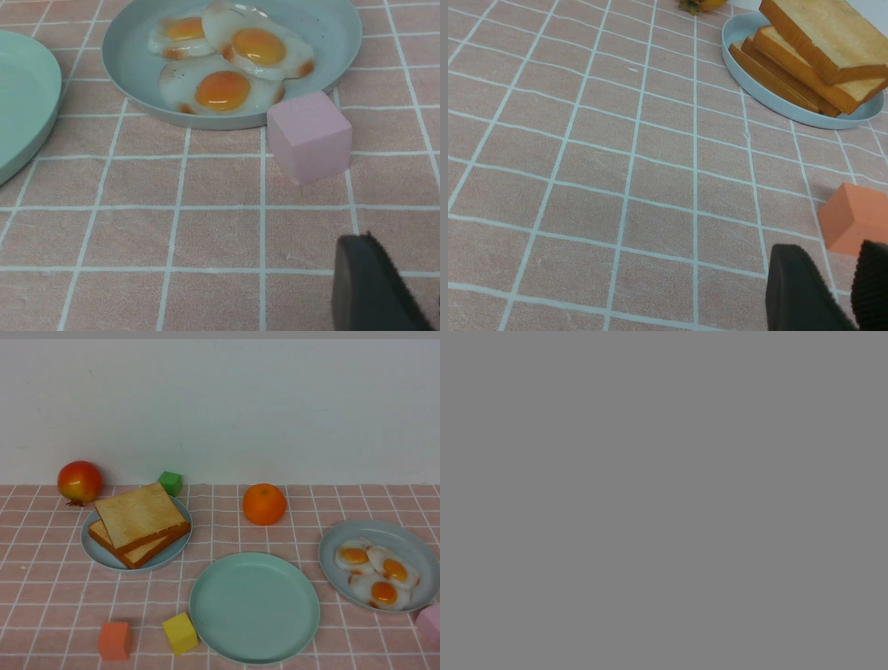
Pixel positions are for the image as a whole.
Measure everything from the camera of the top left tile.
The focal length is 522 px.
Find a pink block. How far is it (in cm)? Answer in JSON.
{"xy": [310, 134], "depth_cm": 27.6}
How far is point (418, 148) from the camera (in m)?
0.307
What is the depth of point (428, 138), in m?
0.312
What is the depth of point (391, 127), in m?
0.321
